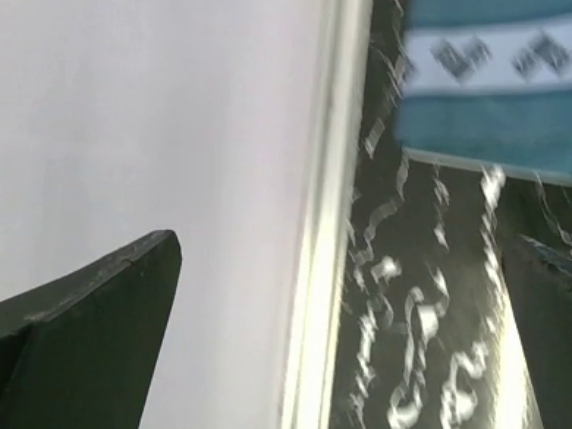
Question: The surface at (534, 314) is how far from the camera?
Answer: roughly 12.4 cm

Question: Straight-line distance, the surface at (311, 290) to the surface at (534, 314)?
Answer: roughly 35.5 cm

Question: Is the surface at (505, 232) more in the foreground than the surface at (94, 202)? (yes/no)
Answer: no

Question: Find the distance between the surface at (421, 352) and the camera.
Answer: roughly 42.0 cm

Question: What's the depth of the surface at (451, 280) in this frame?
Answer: roughly 41.0 cm

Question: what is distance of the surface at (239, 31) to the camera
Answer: roughly 40.9 cm

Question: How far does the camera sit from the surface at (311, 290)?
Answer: roughly 47.5 cm

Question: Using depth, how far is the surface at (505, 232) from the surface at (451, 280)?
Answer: roughly 5.3 cm

